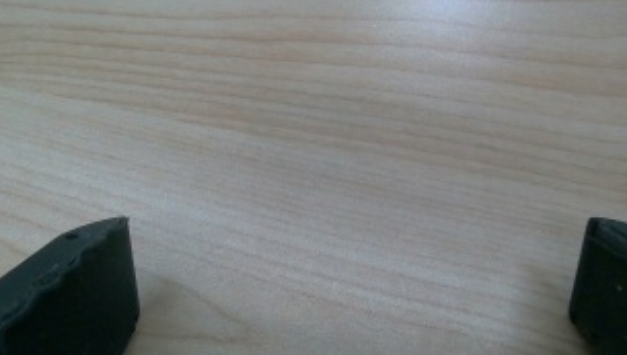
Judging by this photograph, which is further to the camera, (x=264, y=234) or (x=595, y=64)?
(x=595, y=64)

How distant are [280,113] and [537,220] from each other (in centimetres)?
7.0

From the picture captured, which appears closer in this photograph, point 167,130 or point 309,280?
point 309,280

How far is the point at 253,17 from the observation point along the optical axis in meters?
0.141

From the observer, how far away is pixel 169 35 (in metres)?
0.137

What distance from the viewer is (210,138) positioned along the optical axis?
11.8 cm

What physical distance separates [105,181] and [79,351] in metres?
0.055

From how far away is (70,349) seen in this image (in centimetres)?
6.5

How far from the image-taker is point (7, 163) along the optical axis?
11.5 cm

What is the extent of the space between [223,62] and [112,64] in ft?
0.106

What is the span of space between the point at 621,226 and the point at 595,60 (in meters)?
0.075

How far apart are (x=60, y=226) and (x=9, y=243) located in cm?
1.2

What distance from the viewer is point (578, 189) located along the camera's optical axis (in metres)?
0.110

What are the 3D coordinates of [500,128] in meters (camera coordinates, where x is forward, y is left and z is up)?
(0.119, -0.050, 0.013)

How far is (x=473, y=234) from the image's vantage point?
0.341 ft

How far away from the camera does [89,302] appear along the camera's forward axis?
0.227 feet

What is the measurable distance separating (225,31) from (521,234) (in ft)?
0.330

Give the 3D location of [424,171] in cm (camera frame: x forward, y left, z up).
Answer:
(11.3, -2.8, 0.1)

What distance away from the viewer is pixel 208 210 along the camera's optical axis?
108 millimetres

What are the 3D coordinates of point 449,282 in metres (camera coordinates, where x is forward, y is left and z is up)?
(0.098, -0.030, -0.023)
